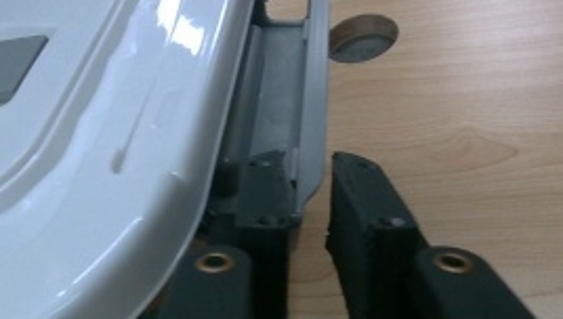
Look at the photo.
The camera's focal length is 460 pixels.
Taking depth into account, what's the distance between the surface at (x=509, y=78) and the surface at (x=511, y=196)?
7.4 centimeters

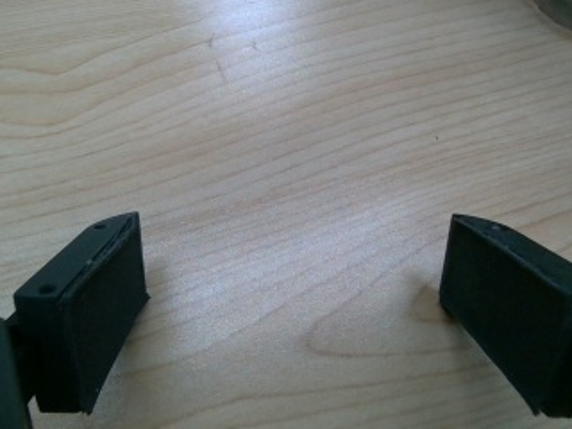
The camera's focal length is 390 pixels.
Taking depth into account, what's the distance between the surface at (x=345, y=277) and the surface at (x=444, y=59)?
9.7 centimeters

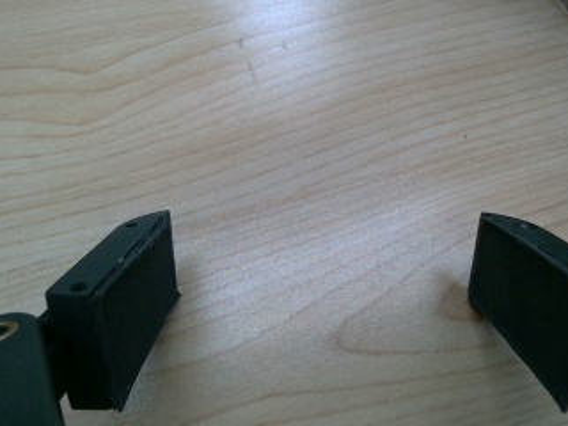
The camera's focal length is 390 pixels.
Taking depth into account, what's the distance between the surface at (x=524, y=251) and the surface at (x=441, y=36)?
11.3 centimeters

